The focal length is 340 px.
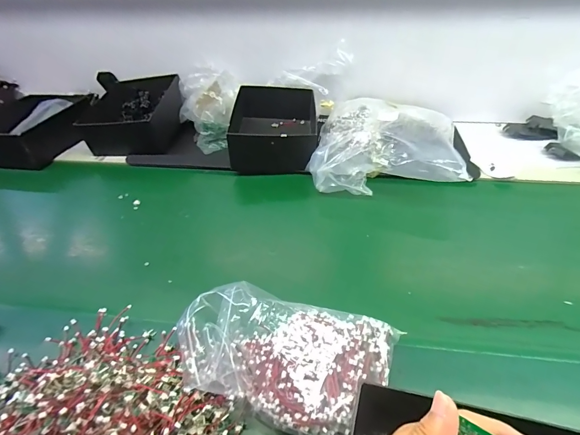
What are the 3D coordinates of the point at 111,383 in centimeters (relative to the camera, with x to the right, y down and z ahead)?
(-16.4, 15.4, 32.5)

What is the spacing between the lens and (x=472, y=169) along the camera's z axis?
707mm

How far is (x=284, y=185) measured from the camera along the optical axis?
74.0 cm

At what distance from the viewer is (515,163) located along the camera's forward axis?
2.347 ft

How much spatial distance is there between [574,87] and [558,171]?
0.811 feet

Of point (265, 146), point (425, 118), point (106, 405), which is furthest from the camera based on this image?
point (425, 118)

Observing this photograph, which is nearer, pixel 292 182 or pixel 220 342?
pixel 220 342

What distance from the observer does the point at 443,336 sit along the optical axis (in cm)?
45.5

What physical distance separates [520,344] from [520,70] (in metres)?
0.76

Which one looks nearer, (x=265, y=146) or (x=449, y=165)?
(x=449, y=165)

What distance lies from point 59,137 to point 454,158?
2.931ft

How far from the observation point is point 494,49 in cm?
87.6

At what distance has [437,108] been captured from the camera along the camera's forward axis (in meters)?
0.93

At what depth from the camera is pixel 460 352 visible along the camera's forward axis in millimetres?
423

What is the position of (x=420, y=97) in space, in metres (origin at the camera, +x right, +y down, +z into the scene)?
(0.367, -0.339, 0.940)

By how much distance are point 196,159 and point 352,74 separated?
1.576 feet

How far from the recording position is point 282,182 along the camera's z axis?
74.5 centimetres

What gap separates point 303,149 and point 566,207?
0.53m

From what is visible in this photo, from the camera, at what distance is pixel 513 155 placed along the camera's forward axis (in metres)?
0.75

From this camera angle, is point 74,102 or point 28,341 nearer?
point 28,341

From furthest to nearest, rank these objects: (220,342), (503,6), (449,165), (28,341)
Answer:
(503,6)
(449,165)
(28,341)
(220,342)

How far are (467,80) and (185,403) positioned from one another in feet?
3.26

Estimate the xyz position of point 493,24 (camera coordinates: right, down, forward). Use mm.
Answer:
(557, -530, 903)
